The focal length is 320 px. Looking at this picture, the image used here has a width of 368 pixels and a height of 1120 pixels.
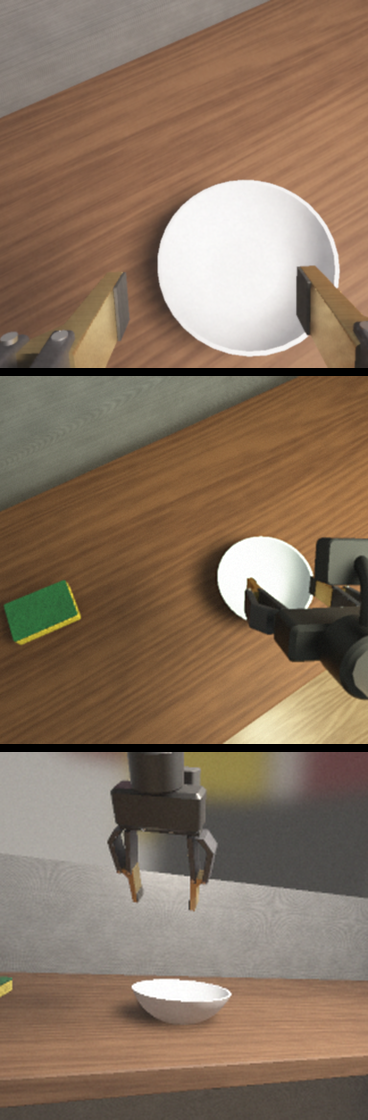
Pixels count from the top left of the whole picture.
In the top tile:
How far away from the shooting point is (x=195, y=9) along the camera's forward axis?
0.65 m

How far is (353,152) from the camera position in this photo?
392mm

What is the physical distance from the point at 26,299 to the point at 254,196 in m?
0.28

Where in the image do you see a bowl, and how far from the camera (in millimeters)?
(242, 265), 336 millimeters

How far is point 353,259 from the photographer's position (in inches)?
12.72

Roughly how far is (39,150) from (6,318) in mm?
235

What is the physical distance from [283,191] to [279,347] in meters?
0.15

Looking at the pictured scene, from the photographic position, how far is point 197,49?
0.55 metres

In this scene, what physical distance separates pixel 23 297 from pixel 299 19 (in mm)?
601

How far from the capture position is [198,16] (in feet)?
2.19

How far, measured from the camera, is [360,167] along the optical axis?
379 mm

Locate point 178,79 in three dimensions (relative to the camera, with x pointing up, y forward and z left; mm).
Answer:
(170, 519, 8)

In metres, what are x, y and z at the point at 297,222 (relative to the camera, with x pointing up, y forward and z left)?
(-0.041, 0.325, -0.119)

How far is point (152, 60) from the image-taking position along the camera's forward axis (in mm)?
556

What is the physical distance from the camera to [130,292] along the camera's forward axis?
34.6cm
